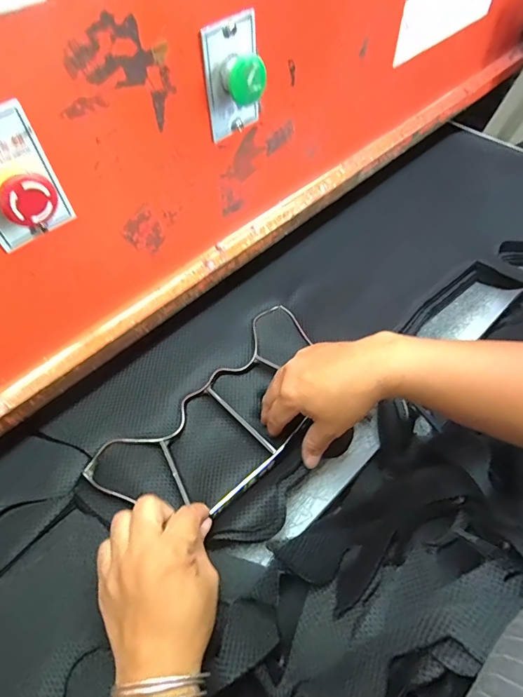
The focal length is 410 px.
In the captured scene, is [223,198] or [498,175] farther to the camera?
[498,175]

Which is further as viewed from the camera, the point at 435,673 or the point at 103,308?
the point at 103,308

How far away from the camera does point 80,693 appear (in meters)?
0.311

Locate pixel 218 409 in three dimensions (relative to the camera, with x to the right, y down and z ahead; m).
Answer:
(-0.046, 0.066, 0.435)

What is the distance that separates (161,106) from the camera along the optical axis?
12.99 inches

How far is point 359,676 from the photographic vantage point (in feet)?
0.994

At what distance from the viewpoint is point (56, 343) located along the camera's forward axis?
39.8 centimetres

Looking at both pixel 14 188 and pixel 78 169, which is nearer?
pixel 14 188

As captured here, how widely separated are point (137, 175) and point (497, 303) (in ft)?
1.570

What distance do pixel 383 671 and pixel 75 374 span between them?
0.365m

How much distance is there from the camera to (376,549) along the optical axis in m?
0.397

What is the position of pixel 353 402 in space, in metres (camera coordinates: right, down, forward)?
(0.077, 0.045, 0.338)

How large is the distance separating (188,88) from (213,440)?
0.321 m

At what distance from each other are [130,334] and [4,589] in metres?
0.252

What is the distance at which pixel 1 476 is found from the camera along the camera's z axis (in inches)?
17.36

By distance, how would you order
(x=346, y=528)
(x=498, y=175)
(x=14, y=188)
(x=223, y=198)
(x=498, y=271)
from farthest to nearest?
(x=498, y=175) → (x=498, y=271) → (x=223, y=198) → (x=346, y=528) → (x=14, y=188)

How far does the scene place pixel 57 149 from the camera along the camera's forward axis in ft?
0.966

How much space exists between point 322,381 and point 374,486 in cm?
16.7

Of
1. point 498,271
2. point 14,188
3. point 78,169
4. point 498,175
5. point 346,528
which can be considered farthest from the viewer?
point 498,175

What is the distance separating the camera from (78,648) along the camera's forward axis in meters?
0.327

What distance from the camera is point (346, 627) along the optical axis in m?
0.349

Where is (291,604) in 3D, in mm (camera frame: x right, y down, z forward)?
(28, 243, 386)

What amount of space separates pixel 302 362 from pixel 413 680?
0.241 meters
